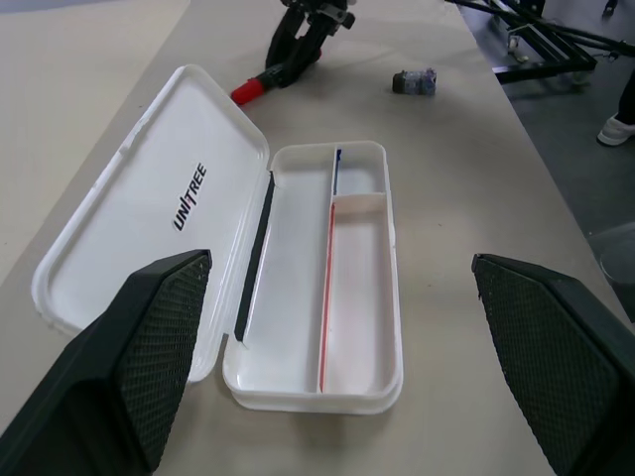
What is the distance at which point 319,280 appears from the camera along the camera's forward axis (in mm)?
241

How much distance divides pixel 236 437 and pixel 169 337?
0.141 meters

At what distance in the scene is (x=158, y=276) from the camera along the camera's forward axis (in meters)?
0.076

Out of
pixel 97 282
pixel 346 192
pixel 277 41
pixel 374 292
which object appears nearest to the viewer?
pixel 97 282

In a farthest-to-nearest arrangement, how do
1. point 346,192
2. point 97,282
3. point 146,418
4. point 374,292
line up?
point 346,192
point 374,292
point 97,282
point 146,418

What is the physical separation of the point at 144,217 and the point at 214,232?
0.161 feet

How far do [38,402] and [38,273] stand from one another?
0.119 metres

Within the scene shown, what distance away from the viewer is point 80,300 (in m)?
0.163

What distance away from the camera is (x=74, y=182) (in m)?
0.353

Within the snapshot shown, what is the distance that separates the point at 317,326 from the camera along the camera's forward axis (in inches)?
8.68

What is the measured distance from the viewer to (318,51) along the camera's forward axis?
40.5cm

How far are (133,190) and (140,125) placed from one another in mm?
39

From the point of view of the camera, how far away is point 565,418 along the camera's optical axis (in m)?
0.067

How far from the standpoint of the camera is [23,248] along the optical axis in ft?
0.997

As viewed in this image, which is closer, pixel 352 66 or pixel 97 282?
pixel 97 282

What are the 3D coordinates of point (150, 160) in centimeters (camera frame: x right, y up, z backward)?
(-9.2, 4.4, -21.5)

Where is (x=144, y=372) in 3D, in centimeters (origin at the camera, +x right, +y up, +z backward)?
(-2.9, -2.2, -6.5)

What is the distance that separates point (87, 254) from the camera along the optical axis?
17.2cm

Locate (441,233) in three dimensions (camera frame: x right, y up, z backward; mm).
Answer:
(82, 4, -257)

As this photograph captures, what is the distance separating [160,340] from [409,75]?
0.362 metres

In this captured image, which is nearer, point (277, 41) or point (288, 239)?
point (288, 239)

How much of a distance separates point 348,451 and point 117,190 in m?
0.168

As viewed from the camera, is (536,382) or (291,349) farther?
(291,349)
